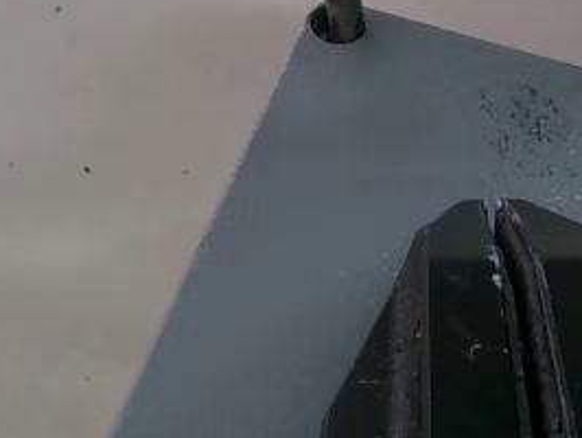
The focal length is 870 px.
Along the optical axis, point (64, 167) is offset behind point (493, 165) by 2.7 inches.
Point (268, 362) appears at a camera distance of 3.9 inches.
The camera is separated from point (51, 419) by 6.0 inches.
Measured from the camera, point (421, 150) is 4.4 inches away.
The picture puts point (254, 215) at a depth of 4.2 inches.
From where the picture was taken, point (327, 110) is about 4.5 inches away.
